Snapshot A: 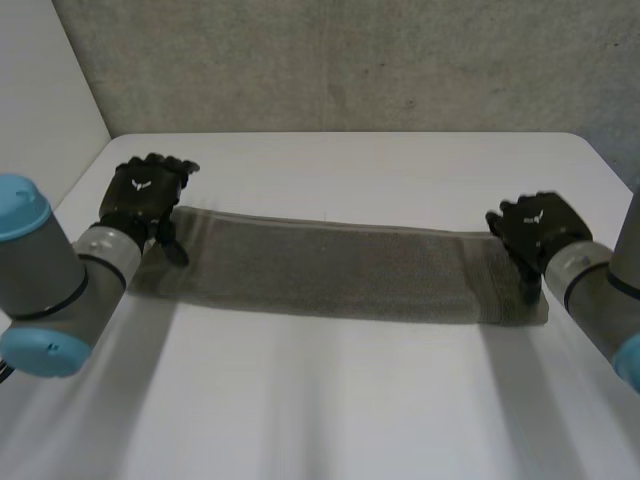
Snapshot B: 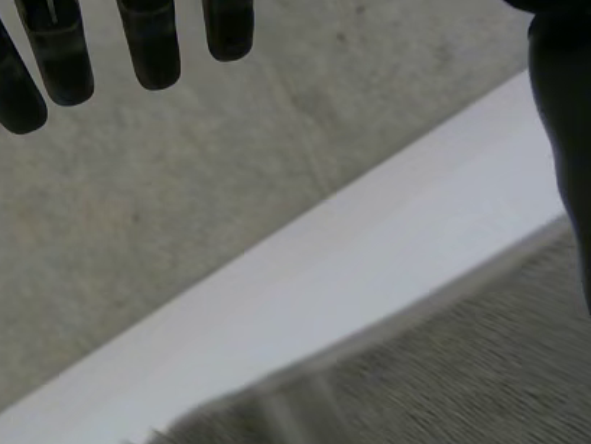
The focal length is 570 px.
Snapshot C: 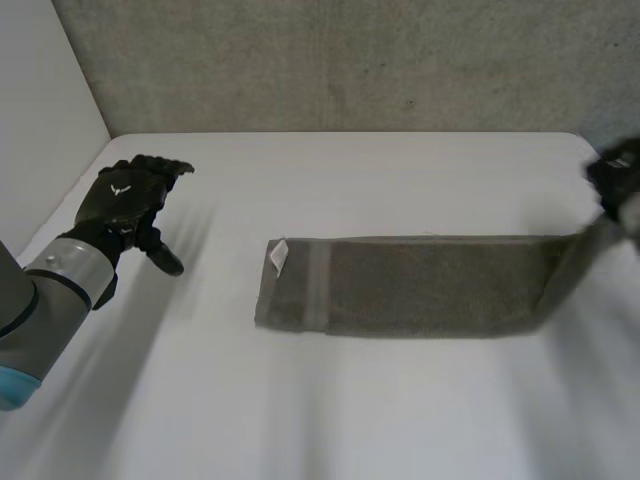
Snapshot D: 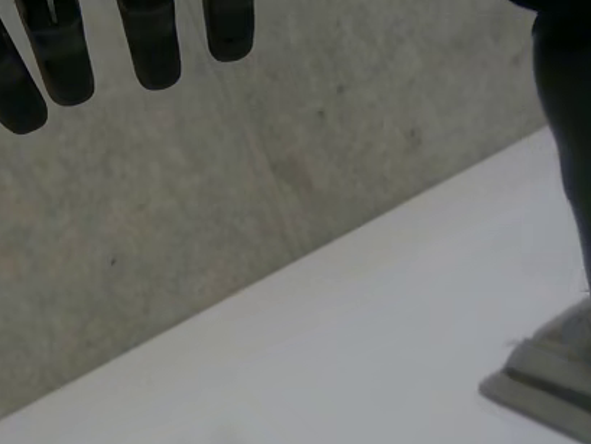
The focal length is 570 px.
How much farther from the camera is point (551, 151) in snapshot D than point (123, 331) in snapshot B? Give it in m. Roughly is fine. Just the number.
0.12
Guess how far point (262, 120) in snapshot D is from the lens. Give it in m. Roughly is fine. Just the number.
0.69
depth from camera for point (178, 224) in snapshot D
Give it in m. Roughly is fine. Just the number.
0.66
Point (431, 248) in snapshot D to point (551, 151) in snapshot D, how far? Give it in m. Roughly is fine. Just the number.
0.26
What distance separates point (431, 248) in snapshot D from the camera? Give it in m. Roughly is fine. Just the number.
0.57
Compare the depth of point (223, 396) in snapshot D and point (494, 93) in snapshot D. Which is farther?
point (494, 93) in snapshot D
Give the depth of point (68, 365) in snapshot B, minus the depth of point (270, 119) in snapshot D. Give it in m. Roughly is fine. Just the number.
-0.11
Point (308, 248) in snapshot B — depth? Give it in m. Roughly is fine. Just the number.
0.56
